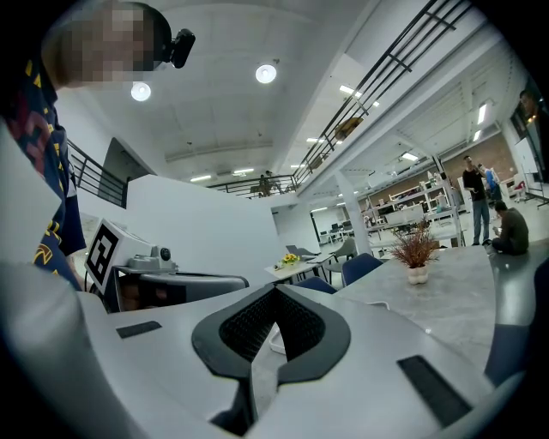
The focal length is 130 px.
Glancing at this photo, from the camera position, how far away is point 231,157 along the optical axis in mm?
5975

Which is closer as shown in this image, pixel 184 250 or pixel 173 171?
pixel 184 250

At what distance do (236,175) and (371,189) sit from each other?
6.523 metres

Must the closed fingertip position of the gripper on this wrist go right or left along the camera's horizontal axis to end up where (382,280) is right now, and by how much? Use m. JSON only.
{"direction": "right", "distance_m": 0.576}

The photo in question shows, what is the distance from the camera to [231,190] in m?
4.979

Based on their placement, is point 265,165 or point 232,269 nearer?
point 232,269

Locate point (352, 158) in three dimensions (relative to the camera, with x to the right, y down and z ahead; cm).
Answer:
(173.9, -143.6, 247.0)

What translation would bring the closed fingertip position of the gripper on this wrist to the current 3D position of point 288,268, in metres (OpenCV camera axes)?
(0.157, 0.463, 1.281)

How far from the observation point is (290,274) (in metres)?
1.219

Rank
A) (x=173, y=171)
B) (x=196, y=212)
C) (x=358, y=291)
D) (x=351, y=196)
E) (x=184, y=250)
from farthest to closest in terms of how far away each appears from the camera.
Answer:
(x=173, y=171)
(x=351, y=196)
(x=196, y=212)
(x=184, y=250)
(x=358, y=291)

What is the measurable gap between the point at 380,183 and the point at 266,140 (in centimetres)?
529.5

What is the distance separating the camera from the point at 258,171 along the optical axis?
7.288 m

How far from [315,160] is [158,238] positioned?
4659mm

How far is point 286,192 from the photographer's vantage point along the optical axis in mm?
5348

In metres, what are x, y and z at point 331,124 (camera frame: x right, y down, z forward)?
(1.504, -2.605, 2.815)

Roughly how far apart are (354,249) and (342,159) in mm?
2226

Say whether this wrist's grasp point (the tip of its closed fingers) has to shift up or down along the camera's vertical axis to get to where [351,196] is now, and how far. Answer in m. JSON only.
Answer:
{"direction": "up", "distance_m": 0.672}

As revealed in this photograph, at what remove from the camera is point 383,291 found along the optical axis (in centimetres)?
45.4

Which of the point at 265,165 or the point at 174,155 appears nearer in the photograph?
the point at 174,155

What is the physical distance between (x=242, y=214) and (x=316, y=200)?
371.2 cm

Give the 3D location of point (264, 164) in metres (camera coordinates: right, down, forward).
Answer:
(-0.599, -3.336, 7.040)

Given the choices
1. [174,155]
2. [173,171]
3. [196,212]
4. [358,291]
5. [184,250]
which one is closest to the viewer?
[358,291]

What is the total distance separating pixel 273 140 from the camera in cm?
563.4

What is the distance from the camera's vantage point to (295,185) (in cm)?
536.2

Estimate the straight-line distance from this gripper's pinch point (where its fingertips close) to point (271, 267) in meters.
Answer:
1.629

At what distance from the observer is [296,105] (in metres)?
3.456

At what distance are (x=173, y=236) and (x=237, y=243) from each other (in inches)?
48.89
